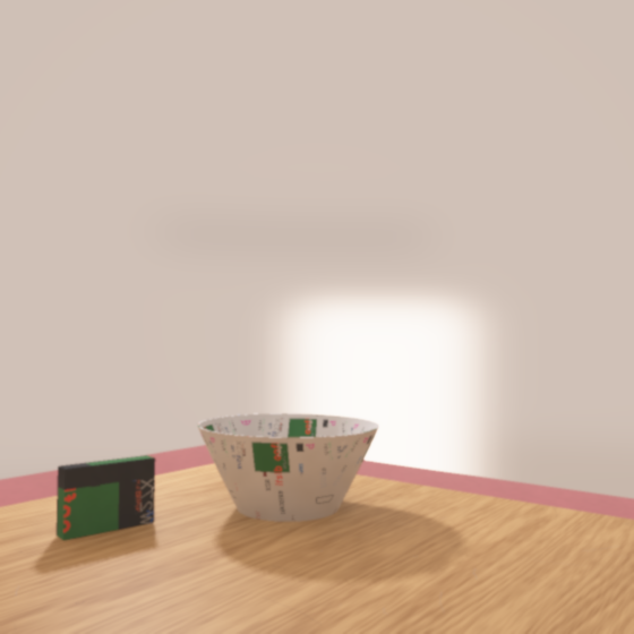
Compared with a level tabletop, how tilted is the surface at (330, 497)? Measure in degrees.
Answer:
63 deg.
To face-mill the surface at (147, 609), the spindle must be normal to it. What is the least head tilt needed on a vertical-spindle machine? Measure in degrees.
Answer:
0 deg.
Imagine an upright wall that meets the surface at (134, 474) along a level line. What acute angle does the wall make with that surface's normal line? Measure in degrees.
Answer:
90 deg.
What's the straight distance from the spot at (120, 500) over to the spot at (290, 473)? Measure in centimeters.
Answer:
13 centimeters.
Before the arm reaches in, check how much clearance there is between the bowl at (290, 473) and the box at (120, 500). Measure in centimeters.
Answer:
4 centimeters.
